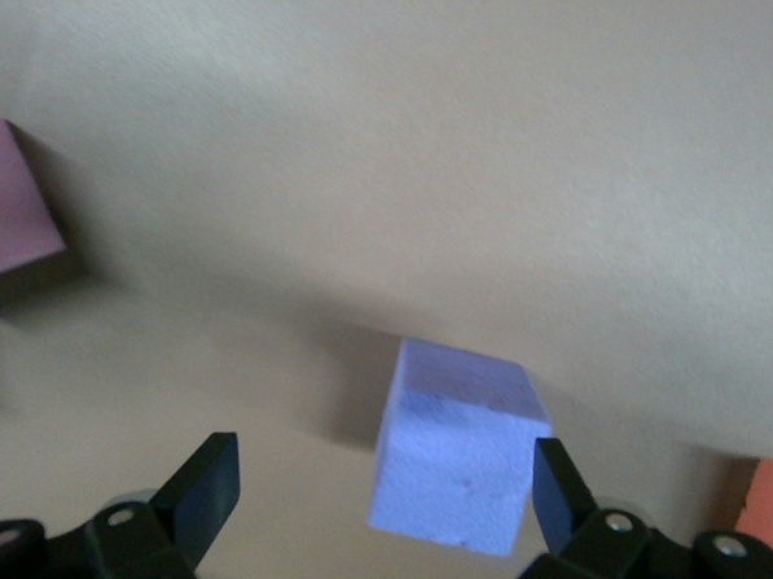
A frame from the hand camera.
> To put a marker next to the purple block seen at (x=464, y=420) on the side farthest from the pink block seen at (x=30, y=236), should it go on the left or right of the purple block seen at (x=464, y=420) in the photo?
Right.
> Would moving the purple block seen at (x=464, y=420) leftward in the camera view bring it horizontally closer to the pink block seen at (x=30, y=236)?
Yes.
